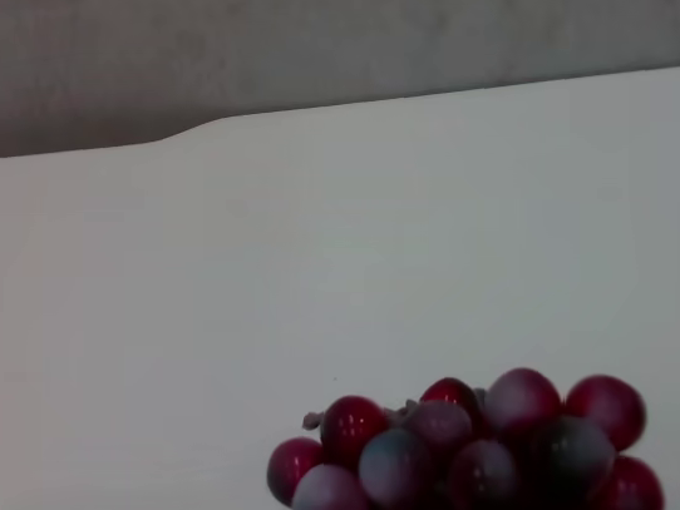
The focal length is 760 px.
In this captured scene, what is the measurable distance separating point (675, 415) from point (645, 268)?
7.8cm

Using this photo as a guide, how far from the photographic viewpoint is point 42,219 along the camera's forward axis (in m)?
0.381

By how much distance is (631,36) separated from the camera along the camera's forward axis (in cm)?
44.7

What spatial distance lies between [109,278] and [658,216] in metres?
0.243

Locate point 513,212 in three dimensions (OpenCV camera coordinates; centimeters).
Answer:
(8.0, -2.0, 35.0)

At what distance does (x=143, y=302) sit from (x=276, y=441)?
100mm

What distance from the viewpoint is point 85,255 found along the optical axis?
353mm

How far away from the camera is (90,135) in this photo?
0.476 meters

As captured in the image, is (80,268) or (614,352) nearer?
(614,352)

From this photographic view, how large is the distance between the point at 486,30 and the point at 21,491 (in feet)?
1.112

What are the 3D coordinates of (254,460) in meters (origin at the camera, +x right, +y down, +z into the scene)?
(-0.028, 0.068, 0.249)

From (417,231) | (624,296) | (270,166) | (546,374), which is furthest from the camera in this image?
(270,166)

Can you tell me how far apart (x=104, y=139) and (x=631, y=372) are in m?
0.346

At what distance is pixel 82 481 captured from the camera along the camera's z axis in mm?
249

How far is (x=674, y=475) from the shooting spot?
0.231m

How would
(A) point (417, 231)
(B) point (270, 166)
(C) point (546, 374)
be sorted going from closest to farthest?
(C) point (546, 374) < (A) point (417, 231) < (B) point (270, 166)

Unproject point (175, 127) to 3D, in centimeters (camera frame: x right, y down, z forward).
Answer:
(-10.3, -8.0, 47.4)

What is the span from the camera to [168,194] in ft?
1.277

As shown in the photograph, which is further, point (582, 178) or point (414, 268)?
point (582, 178)

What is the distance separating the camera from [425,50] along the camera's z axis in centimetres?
44.7

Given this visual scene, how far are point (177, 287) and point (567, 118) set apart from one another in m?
0.229

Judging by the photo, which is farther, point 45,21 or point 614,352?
point 45,21

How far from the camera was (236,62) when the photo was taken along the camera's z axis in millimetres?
449
